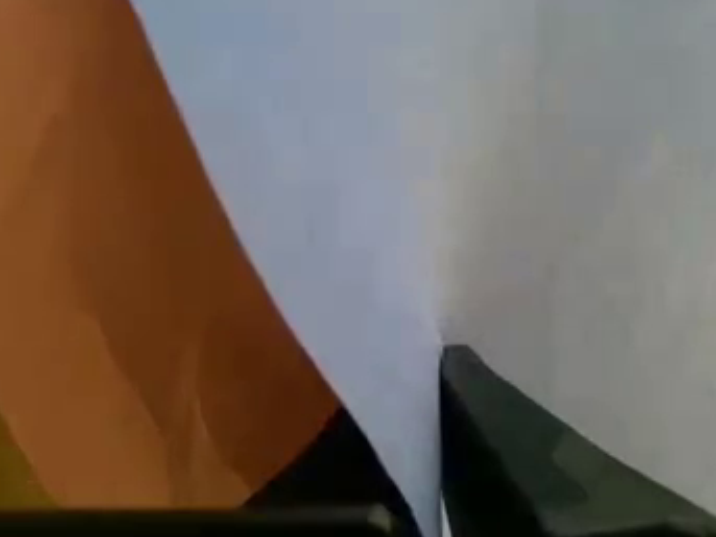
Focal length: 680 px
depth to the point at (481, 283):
0.121 m
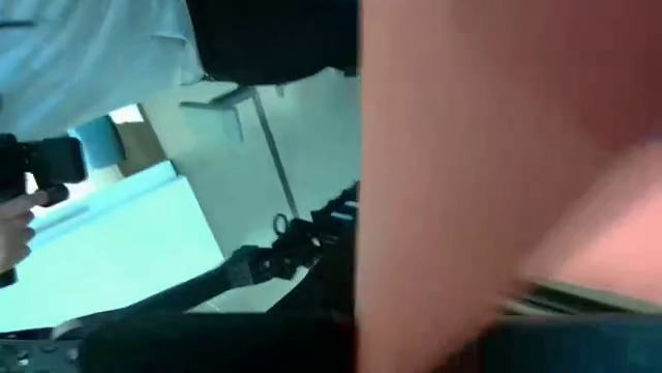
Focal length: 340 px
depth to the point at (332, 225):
0.575 m
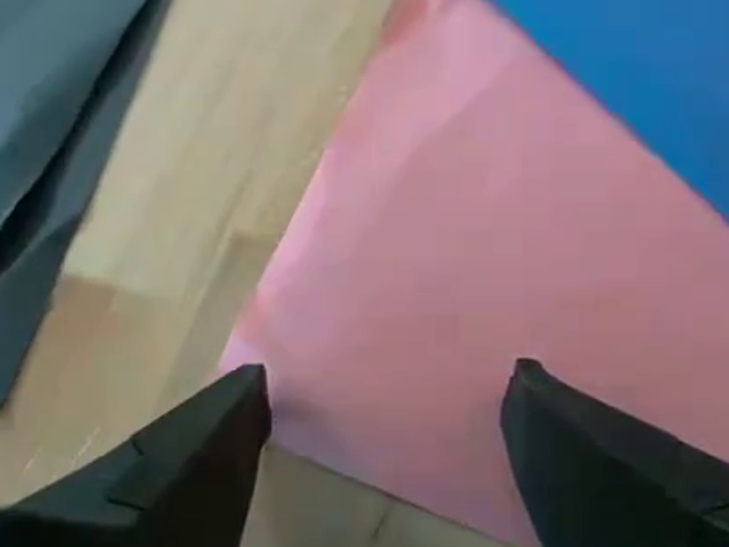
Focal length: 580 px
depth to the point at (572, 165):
0.127 m
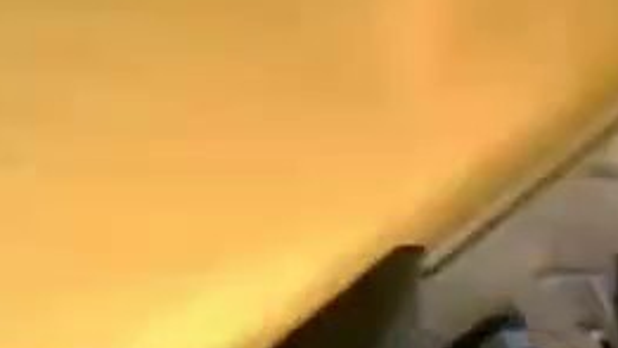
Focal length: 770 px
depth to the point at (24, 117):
0.139 m
